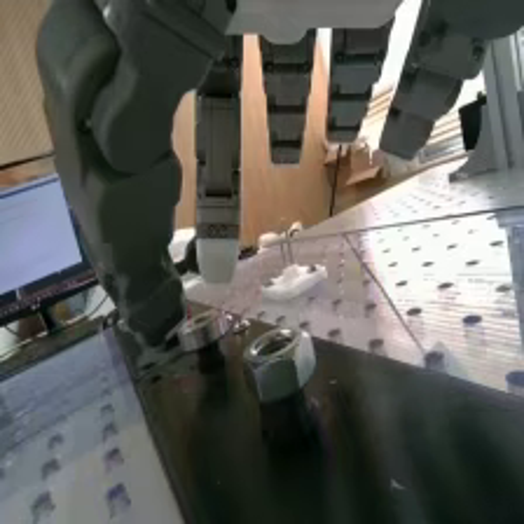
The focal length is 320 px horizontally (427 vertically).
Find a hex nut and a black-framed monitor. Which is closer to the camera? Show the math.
Hex nut: at (279, 363), depth ≈ 8.3 cm
Black-framed monitor: at (45, 263), depth ≈ 88.0 cm
Compare the depths: 8.3 < 88.0
Closer to the camera: hex nut
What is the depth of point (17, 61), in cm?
223.2
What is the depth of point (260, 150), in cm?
293.3
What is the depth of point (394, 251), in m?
0.230
